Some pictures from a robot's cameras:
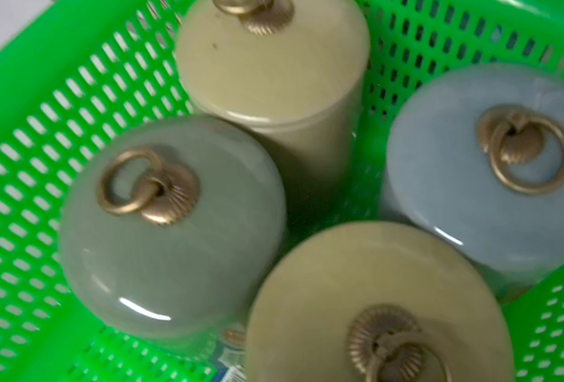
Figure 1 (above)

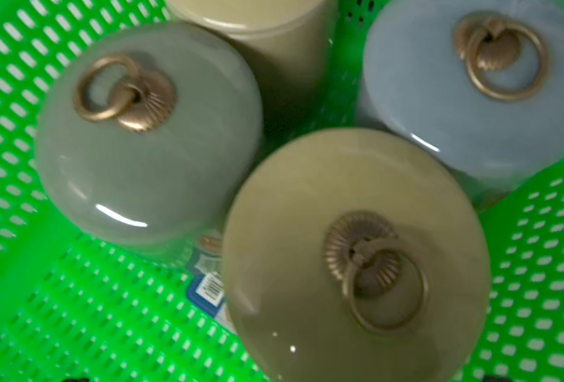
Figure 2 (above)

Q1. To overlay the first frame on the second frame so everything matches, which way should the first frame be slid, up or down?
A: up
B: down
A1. A

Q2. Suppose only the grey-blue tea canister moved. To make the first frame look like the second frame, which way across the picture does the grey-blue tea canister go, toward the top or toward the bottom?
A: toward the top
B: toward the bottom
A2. A

